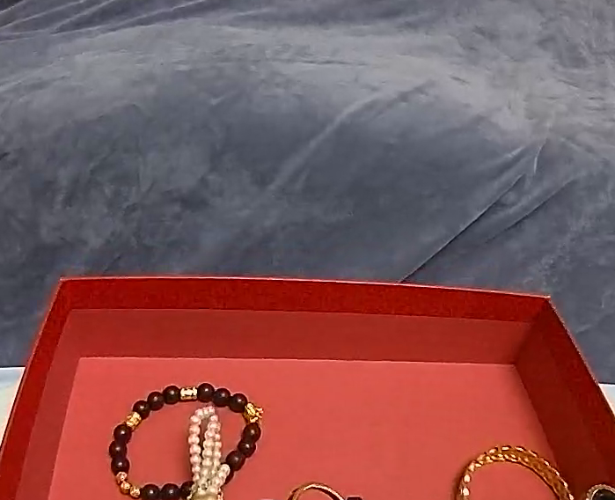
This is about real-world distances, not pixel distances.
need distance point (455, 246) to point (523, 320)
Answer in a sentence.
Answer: My estimate is 0.426 meters.
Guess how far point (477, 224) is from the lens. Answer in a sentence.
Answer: The camera is 0.680 meters from point (477, 224).
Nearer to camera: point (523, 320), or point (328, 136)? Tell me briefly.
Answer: Point (523, 320), by the look of it.
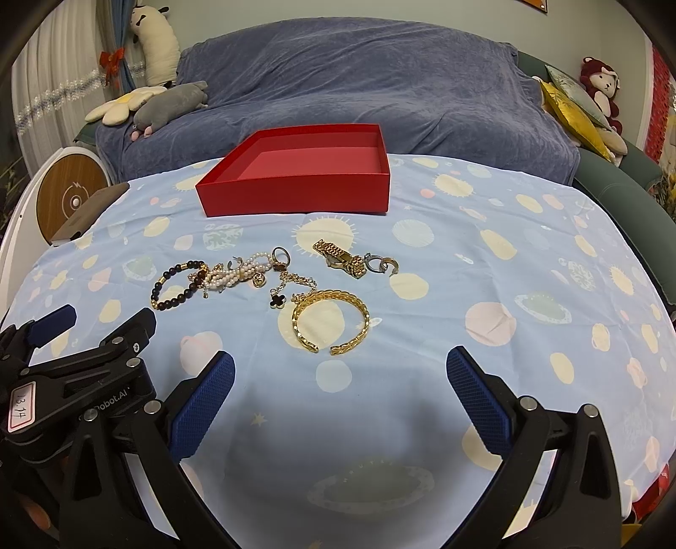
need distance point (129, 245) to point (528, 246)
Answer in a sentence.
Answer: My estimate is 0.529 meters.
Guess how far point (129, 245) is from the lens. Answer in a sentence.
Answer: The camera is 0.281 meters from point (129, 245).
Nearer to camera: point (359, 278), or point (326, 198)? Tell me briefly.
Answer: Point (359, 278), by the look of it.
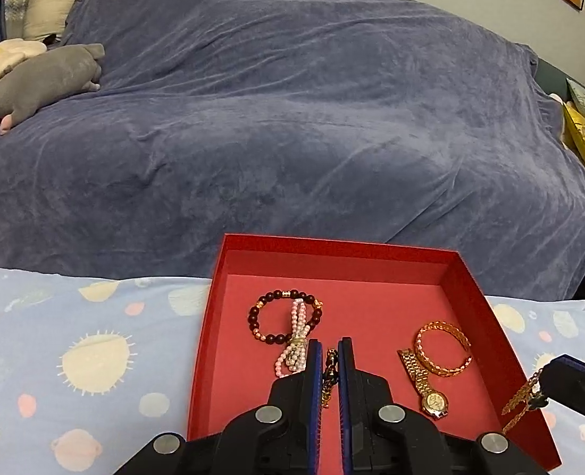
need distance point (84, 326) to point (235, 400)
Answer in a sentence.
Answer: My estimate is 0.152 meters.
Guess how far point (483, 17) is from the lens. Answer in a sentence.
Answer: The camera is 1.104 meters from point (483, 17).
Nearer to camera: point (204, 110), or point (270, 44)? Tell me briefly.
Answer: Point (204, 110), by the look of it.
